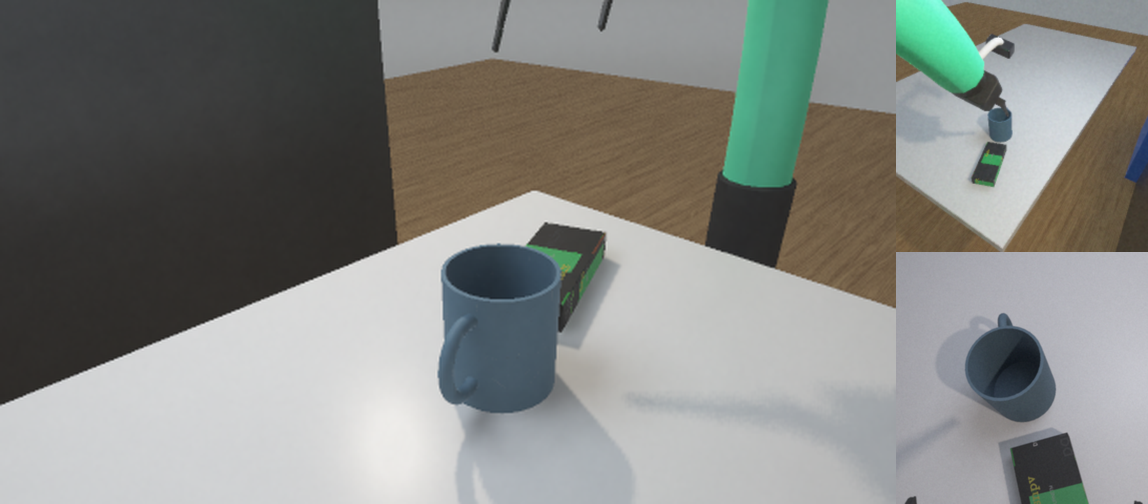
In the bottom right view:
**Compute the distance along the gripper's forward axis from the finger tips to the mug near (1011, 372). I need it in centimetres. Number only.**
27.3

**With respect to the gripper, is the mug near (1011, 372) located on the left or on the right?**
left

